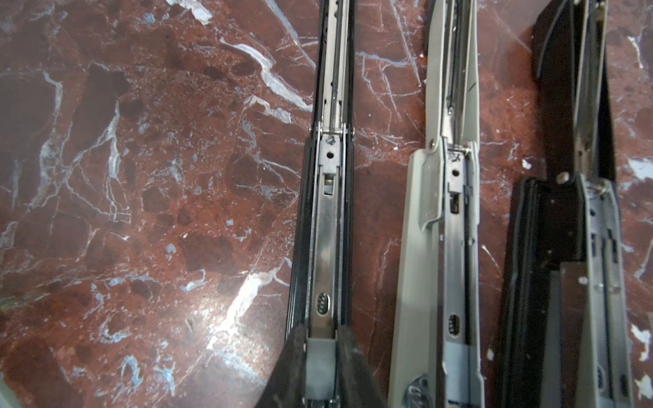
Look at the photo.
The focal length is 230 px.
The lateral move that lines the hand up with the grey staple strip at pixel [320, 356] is 0.2 cm right.
